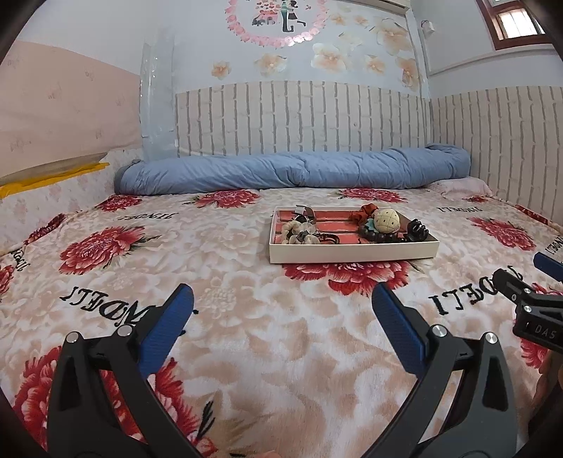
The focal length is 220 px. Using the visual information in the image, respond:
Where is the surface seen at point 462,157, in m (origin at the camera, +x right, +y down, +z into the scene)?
(1.011, -0.375, 0.856)

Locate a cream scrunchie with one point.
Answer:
(299, 235)

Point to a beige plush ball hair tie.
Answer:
(386, 219)

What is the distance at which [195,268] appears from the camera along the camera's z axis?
343 mm

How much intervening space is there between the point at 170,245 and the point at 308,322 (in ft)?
1.13

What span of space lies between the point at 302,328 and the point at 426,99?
70.53 inches

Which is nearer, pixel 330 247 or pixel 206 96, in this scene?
pixel 330 247

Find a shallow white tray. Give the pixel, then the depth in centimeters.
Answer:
(352, 253), 35.0 centimeters

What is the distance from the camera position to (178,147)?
4.233ft

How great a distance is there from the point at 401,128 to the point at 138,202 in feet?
5.56

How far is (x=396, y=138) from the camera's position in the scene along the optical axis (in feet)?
4.27

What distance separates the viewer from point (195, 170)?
93.9cm

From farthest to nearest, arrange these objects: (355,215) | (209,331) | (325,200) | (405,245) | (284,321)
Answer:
(325,200), (355,215), (405,245), (284,321), (209,331)

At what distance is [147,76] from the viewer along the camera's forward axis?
102.9 centimetres

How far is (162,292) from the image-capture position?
279 millimetres

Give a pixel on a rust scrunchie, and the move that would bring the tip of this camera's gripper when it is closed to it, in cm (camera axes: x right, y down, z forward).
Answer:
(367, 210), offset (22.3, -7.0, 40.5)

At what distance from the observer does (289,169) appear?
94.3 cm

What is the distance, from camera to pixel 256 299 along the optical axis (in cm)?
27.7

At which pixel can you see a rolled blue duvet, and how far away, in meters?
(292,173), 0.944 meters

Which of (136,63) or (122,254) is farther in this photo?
(136,63)

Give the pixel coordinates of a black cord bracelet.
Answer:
(329,238)

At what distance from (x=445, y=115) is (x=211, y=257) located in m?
1.65

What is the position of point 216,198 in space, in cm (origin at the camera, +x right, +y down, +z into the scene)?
(-24.9, -10.0, 81.2)
